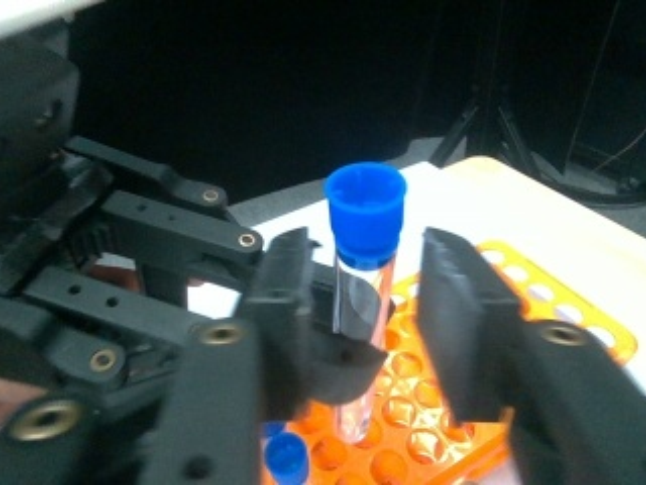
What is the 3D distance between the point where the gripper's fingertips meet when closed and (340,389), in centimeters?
3.4

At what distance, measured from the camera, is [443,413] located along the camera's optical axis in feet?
0.788

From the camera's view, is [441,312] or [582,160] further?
[582,160]

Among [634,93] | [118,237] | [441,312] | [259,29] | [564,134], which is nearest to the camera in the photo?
[441,312]

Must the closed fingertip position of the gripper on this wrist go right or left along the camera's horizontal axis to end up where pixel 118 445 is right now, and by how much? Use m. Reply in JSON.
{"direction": "left", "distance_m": 0.039}

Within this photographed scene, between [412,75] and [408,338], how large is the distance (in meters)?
1.237

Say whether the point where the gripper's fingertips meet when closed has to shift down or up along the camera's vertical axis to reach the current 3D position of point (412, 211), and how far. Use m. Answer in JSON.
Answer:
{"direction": "up", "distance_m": 0.039}

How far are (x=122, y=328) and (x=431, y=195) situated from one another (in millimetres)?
424

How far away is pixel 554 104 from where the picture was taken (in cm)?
132.2

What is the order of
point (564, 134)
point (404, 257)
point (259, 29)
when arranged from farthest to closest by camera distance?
point (564, 134)
point (259, 29)
point (404, 257)

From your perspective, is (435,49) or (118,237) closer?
(118,237)

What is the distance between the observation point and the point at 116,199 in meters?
0.134

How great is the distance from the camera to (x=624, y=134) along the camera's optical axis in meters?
1.293

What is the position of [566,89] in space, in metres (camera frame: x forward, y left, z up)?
(1.269, -0.708, 0.444)

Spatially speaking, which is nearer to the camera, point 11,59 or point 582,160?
point 11,59

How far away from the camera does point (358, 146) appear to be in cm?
137.7

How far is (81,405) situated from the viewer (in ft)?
0.197

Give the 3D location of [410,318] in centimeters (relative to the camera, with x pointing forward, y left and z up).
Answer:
(29.4, -5.9, -5.1)

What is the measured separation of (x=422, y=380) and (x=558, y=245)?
244 mm

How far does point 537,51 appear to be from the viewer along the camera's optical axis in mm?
1290

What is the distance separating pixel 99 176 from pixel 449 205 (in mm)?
390

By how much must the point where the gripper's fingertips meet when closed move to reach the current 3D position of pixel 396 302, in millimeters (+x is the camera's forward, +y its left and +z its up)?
(196, -43, -36)

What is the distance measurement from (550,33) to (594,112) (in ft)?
0.886

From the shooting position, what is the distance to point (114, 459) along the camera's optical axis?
0.063 m

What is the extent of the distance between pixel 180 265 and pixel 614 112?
4.897ft

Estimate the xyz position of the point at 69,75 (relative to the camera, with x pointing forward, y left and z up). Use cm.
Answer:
(12.4, 7.2, 4.8)

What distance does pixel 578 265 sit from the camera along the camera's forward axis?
408 millimetres
